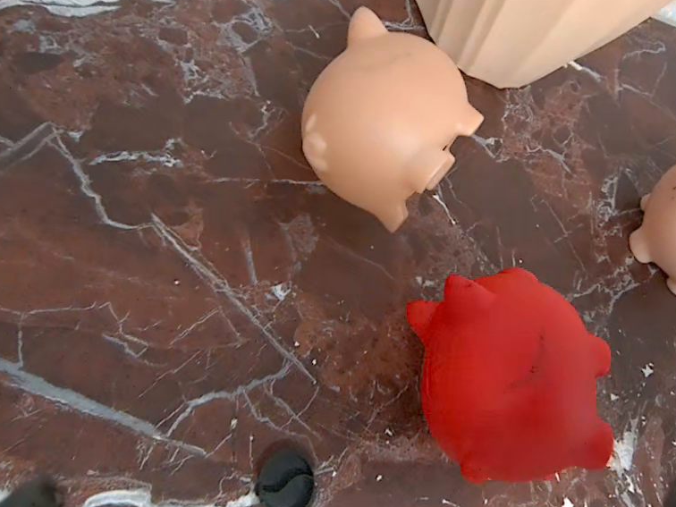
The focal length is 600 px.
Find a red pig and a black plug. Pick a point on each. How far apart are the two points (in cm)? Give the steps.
Red pig: at (511, 379), depth: about 33.2 cm
Black plug: at (284, 478), depth: about 34.5 cm
Offset in the image plane: about 13.9 cm
Depth offset = 34.5 - 33.2 = 1.3 cm
Distance = sqrt(offset in the image plane^2 + depth offset^2) = sqrt(13.9^2 + 1.3^2) = 14.0 cm
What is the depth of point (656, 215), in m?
0.54
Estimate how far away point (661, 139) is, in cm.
64.6
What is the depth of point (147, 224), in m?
0.37
